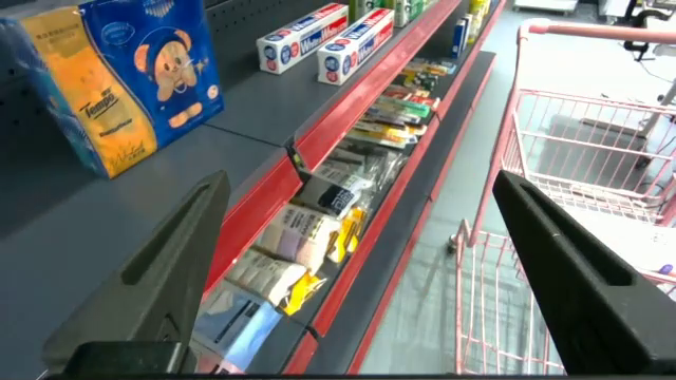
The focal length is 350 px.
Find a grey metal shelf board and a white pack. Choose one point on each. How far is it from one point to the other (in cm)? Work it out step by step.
Grey metal shelf board: pixel (80, 217), depth ≈ 30.8 cm
White pack: pixel (287, 45), depth ≈ 49.9 cm
Gap in the image plane ≈ 28.4 cm
Depth gap = 49.9 − 30.8 = 19.1 cm
Total distance = √(gap in the image plane² + depth gap²) = √(28.4² + 19.1²) = 34.2 cm
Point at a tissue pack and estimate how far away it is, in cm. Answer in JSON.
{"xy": [113, 56], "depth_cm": 29.9}
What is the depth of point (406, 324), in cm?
116.2
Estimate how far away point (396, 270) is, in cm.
117.0
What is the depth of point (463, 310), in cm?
119.1
